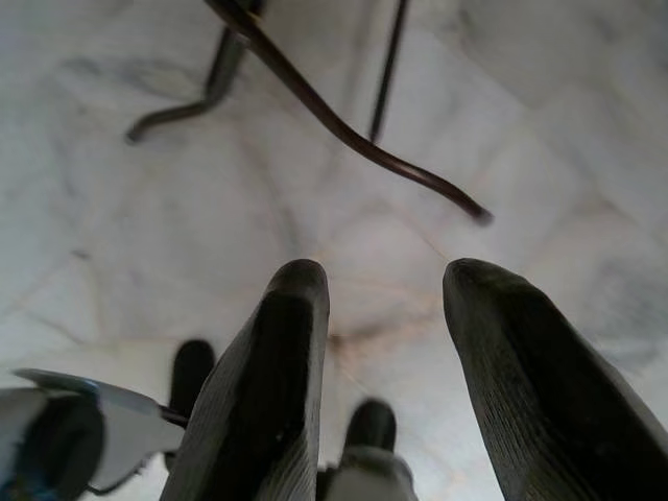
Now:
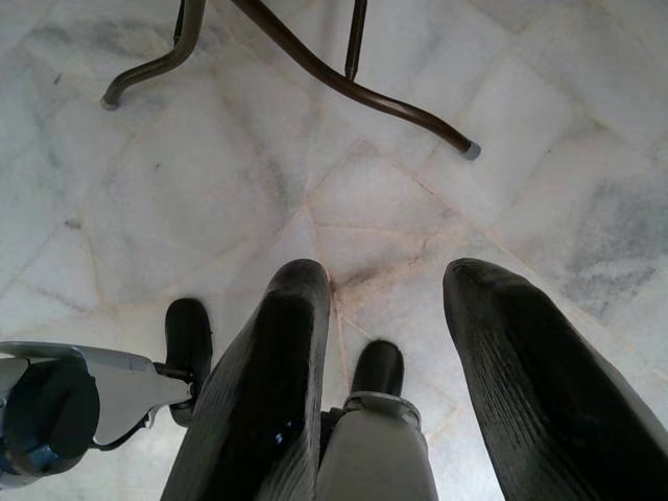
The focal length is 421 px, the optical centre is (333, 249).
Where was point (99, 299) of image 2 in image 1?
[100, 333]
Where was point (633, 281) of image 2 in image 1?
[636, 361]
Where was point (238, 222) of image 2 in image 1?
[248, 268]
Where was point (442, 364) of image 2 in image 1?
[441, 430]
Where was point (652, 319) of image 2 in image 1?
[654, 402]
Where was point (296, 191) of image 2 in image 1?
[308, 242]
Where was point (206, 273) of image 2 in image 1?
[210, 317]
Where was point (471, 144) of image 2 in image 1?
[483, 211]
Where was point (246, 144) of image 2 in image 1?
[263, 191]
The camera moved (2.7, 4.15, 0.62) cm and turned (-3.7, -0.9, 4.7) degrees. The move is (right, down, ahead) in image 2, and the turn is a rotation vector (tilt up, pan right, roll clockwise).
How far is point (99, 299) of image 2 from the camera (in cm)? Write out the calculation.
Same point in image 1: (100, 333)
Lens distortion: small
Without the rotation = (100, 333) rotated by (3.7, 0.9, -4.7) degrees = (118, 323)
Shift in y = 323 - 299 = 24 px
Pixels from centre = 323 - 249 = 74 px
Depth = (focal length · move down - pixels from centre · move ahead) / shift = (421 · 4.15 - 74 · 0.62) / 24 = (1747.15 - 45.88) / 24 = 1701.27 / 24 = 70.9 cm
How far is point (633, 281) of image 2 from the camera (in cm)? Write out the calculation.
Same point in image 1: (636, 361)
Lens distortion: small
Without the rotation = (636, 361) rotated by (3.7, 0.9, -4.7) degrees = (649, 308)
Shift in y = 308 - 281 = 27 px
Pixels from centre = 308 - 249 = 59 px
Depth = (focal length · move down - pixels from centre · move ahead) / shift = (421 · 4.15 - 59 · 0.62) / 27 = (1747.15 - 36.58) / 27 = 1710.57 / 27 = 63.4 cm
